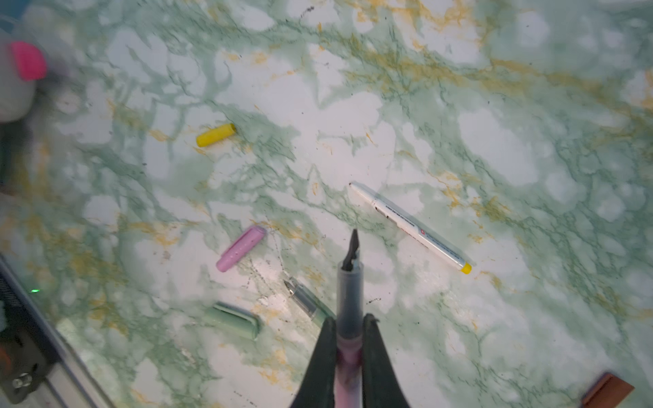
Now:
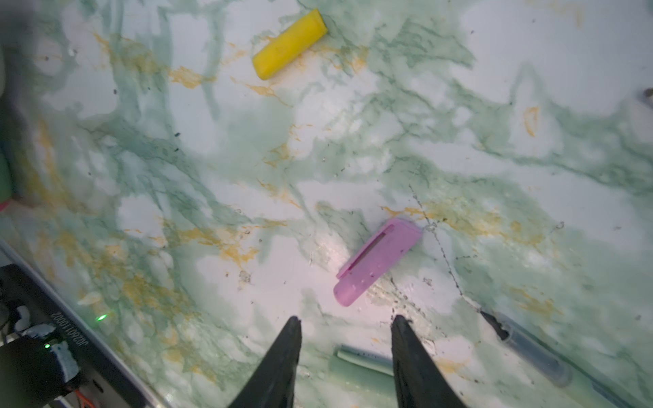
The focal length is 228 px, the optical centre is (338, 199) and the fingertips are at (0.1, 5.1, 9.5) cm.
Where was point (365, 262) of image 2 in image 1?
[235, 248]
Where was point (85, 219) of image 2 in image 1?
[56, 207]
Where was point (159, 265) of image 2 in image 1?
[106, 244]
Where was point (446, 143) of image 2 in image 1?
[282, 192]
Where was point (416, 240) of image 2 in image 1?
[262, 237]
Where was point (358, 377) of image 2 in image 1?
[225, 322]
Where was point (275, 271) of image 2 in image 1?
[187, 252]
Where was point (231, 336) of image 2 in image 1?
[147, 297]
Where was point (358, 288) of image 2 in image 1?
[228, 261]
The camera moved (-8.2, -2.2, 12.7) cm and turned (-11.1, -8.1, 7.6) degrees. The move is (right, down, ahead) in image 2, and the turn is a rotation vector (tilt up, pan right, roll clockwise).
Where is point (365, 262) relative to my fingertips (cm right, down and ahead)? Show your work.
Same point in image 1: (235, 248)
Lens distortion: small
With the camera's turn undone = (235, 248) rotated by (11.1, 8.1, -7.6) degrees = (278, 212)
Disparity in x = 278 − 365 = -87 px
Pixels from centre = 278 − 338 = -60 px
Depth = (focal length × move right − pixels from centre × move ahead) ÷ disparity = (228 × (-8.2) − (-60) × 12.7) ÷ (-87) = (-1869.6 − (-762)) ÷ (-87) = -1107.6 ÷ (-87) = 12.7 cm
Right of the camera ≈ 1.5 cm
Down from the camera ≈ 3.3 cm
From the fingertips = (right, down, depth) − fingertips = (1.5, 3.3, 12.7) − (0.1, 5.1, 9.5) = (1.4, -1.8, 3.2) cm
Between the fingers? no
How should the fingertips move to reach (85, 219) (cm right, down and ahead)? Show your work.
Same point in image 1: (56, 207)
Lens distortion: small
With the camera's turn undone = (56, 207) rotated by (11.1, 8.1, -7.6) degrees = (127, 195)
Disparity in x = 127 − 85 = 42 px
Pixels from centre = 127 − 338 = -211 px
Depth = (focal length × move right − pixels from centre × move ahead) ÷ disparity = (228 × (-8.2) − (-211) × 12.7) ÷ 42 = (-1869.6 − (-2679.7)) ÷ 42 = 810.1 ÷ 42 = 19.3 cm
Right of the camera ≈ -21.6 cm
Down from the camera ≈ 1.6 cm
From the fingertips = (right, down, depth) − fingertips = (-21.6, 1.6, 19.3) − (0.1, 5.1, 9.5) = (-21.7, -3.5, 9.8) cm
Between the fingers? no
